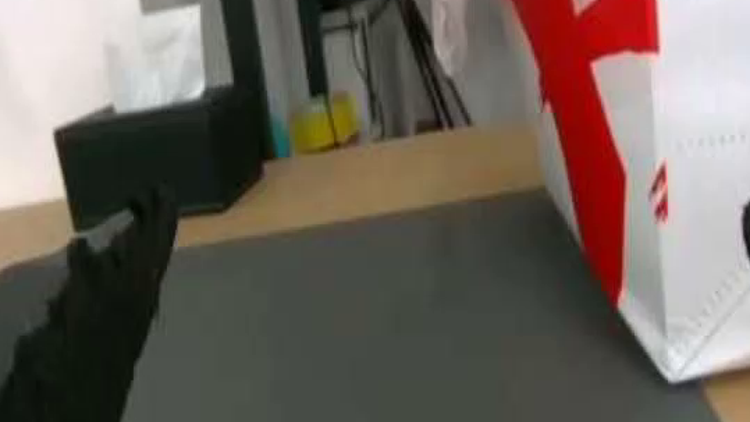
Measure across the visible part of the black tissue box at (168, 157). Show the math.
Physical size ~ 23.1 cm
Opposite edges: (63, 178), (260, 140)
Size in pixels = sqrt((260 - 63)**2 + (178 - 140)**2) = 201 px
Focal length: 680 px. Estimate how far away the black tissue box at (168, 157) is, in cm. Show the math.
Depth = focal length * physical size / size in pixels = 680 * 23.1 / 201 = 78.1 cm
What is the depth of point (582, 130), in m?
0.374
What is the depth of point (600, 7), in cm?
34.5
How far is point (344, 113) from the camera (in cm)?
121.0
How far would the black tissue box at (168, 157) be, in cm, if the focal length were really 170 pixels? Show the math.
Depth = focal length * physical size / size in pixels = 170 * 23.1 / 201 = 19.5 cm
